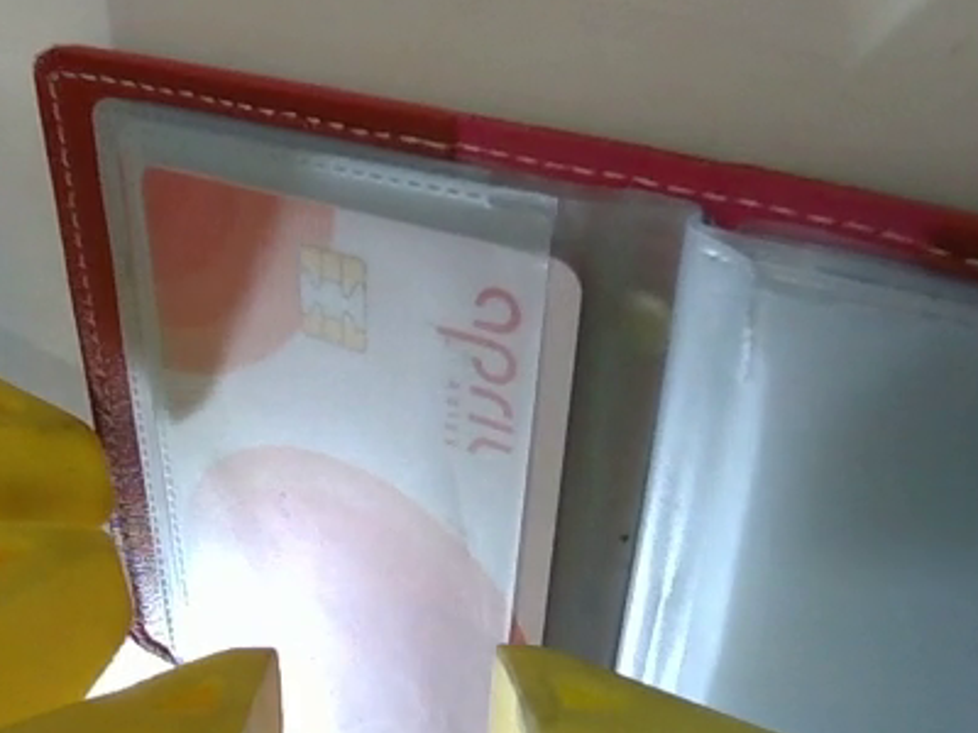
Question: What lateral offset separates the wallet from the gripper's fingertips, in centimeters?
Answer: 3.4 cm right.

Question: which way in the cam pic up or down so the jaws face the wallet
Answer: Up.

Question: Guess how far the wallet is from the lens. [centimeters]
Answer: 8.3 cm.

